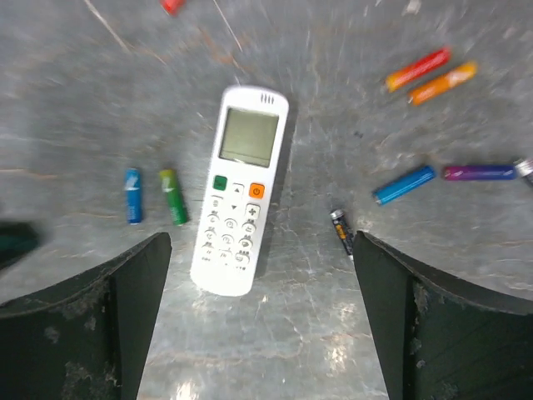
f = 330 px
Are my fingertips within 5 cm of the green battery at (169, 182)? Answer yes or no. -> no
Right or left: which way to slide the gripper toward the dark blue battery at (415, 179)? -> right
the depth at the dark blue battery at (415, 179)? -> 21.9 cm
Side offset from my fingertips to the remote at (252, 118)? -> 0.5 cm left
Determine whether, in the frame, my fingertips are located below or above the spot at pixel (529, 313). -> above
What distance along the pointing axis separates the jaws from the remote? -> 10.3 cm
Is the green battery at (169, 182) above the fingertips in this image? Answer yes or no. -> yes
